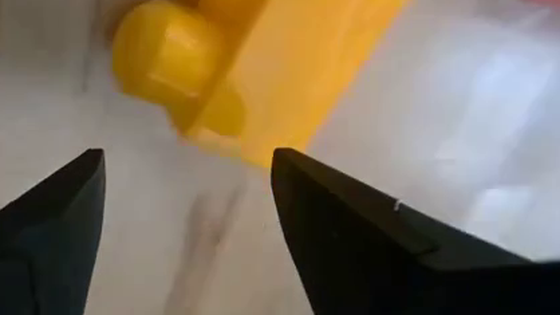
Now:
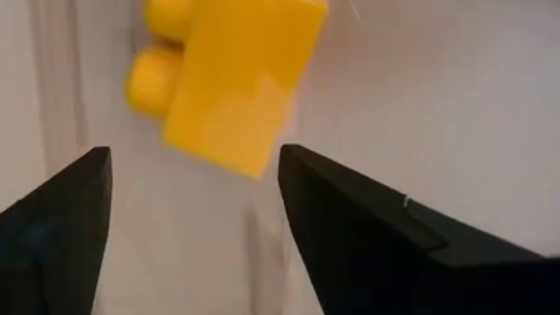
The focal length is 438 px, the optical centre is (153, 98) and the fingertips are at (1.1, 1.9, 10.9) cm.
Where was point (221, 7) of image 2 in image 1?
out of view
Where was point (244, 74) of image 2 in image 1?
[312, 60]
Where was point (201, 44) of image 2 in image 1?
[279, 17]
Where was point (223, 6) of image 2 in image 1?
out of view
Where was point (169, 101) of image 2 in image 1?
[210, 86]
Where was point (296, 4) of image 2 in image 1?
out of view
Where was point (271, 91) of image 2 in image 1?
[330, 82]
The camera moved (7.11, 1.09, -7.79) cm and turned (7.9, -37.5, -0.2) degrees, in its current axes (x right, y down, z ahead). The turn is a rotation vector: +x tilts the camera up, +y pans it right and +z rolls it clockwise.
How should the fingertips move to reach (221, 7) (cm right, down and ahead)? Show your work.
Same point in image 1: out of view, so can't triangulate
Depth by eye ≈ 13.7 cm
Right of the camera = (x - centre x) × depth / focal length = (221 - 153) × 13.7 / 438 = 2.1 cm
Down from the camera = (y - centre y) × depth / focal length = (7 - 98) × 13.7 / 438 = -2.8 cm
Offset = (right, down, depth) - fingertips = (2.1, -2.8, 13.7) - (1.1, 1.9, 10.9) = (1.0, -4.7, 2.8) cm
Would the fingertips close on that exact spot? no
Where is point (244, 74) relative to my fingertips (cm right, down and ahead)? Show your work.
Same point in image 1: (312, 60)
Lens distortion: small
With the camera's turn undone = (312, 60) rotated by (-7.9, 37.5, 0.2) degrees = (837, 120)
Shift in x = 837 - 244 = 593 px
Pixels from centre = 837 - 153 = 684 px
Depth = (focal length × move right - pixels from centre × move ahead) / shift = (438 × 7.11 - 684 × (-7.79)) / 593 = (3114.18 - (-5328.36)) / 593 = 8442.54 / 593 = 14.2 cm
Right of the camera = (x - centre x) × depth / focal length = (244 - 153) × 14.2 / 438 = 3.0 cm
Down from the camera = (y - centre y) × depth / focal length = (74 - 98) × 14.2 / 438 = -0.8 cm
Offset = (right, down, depth) - fingertips = (3.0, -0.8, 14.2) - (1.1, 1.9, 10.9) = (1.9, -2.7, 3.3) cm
Would the fingertips close on that exact spot? no
